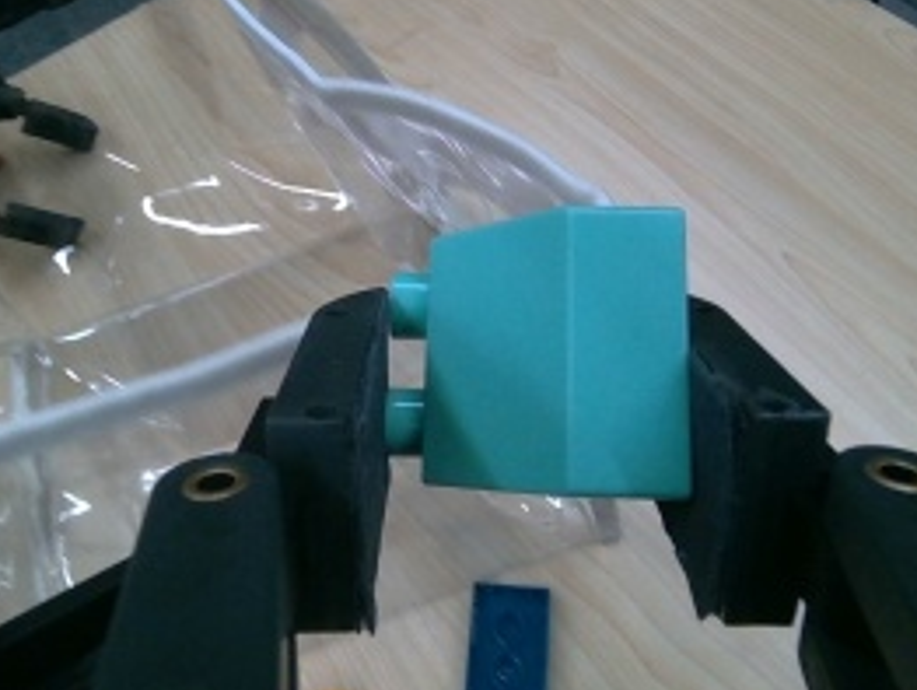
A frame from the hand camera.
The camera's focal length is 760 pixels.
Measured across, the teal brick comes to 32 mm.
